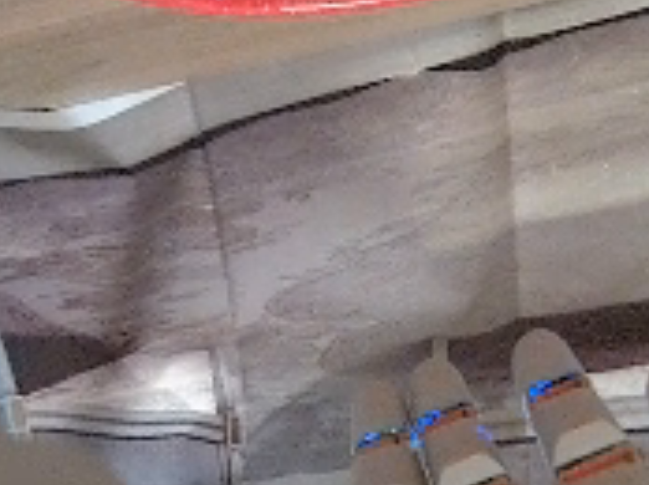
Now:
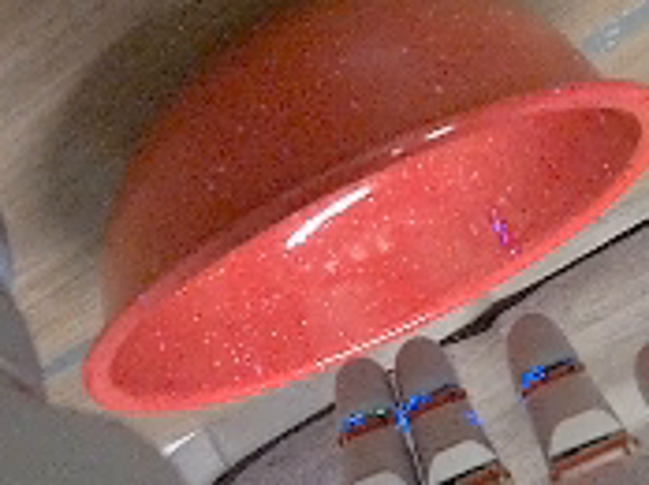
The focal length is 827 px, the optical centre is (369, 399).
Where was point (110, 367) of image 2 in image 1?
out of view
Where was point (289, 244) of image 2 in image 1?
out of view
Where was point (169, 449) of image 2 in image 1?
[148, 93]
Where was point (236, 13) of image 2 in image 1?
out of view
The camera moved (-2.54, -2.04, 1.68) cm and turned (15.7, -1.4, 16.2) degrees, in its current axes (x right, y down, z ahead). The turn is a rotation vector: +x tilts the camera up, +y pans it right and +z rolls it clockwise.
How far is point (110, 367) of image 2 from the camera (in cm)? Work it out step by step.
Match in image 1: out of view, so can't triangulate
Estimated depth ≈ 18.7 cm
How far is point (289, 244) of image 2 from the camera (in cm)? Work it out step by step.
Match in image 1: out of view, so can't triangulate
Estimated depth ≈ 26.4 cm
